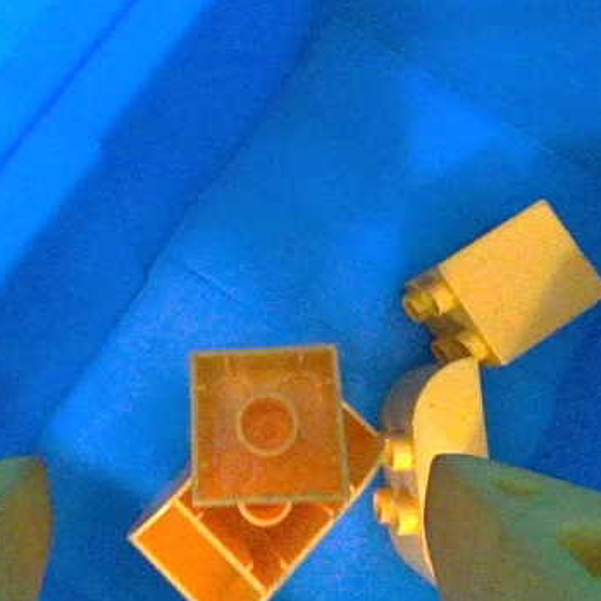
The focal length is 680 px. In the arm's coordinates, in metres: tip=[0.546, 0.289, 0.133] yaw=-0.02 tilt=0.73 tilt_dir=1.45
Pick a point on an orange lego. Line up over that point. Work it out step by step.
Orange lego: pixel (267, 424)
Going straight down, the gripper lands at: (215, 468)
Offset right in the picture ≈ 0.011 m
Offset up in the picture ≈ 0.008 m
Picture right, in the arm's axes = (cos(yaw), sin(yaw)) = (cos(-0.02), sin(-0.02)) = (1.000, -0.020)
Picture up, in the arm's axes = (-sin(yaw), cos(yaw)) = (0.020, 1.000)
Move = offset right · picture right + offset up · picture up = 0.011 · (1.000, -0.020) + 0.008 · (0.020, 1.000) = (0.011, 0.008) m
New position = tip + move = (0.546, 0.289) + (0.011, 0.008) = (0.557, 0.297) m
Length of the move = √(0.011² + 0.008²) = 0.014 m
Lined up before moving (within 0.02 m)? 0.014 < 0.02, so yes
